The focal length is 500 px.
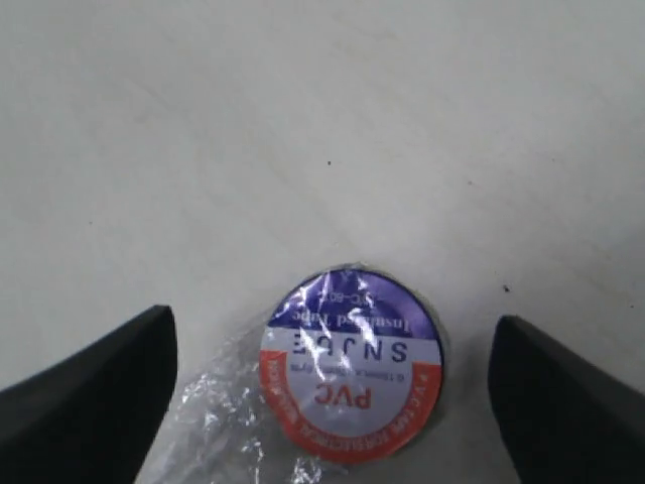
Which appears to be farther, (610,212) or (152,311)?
(610,212)

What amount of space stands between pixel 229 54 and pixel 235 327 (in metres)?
0.098

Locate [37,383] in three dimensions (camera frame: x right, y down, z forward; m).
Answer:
(-0.045, 0.026, 0.079)

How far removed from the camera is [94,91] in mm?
186

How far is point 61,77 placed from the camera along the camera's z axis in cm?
19.0

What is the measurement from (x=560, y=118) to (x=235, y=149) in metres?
0.107

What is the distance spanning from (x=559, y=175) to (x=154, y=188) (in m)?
0.133

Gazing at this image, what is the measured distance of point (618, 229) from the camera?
150mm

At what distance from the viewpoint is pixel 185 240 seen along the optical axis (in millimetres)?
166

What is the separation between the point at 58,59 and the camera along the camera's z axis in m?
0.192

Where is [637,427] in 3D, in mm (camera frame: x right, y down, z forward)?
(45, 29, 71)

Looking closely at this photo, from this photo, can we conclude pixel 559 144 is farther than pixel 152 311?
Yes

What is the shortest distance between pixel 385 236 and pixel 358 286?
0.029 metres

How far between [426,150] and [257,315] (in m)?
0.076

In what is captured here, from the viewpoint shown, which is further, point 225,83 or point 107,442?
point 225,83

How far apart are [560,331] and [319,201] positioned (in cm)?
8.2

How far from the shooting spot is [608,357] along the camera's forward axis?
0.142 meters

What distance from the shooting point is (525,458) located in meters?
0.102

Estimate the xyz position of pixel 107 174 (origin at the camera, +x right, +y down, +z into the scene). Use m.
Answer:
(-0.075, -0.016, 0.175)

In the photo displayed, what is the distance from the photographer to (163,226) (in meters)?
0.168

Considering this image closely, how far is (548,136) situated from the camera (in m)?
0.159
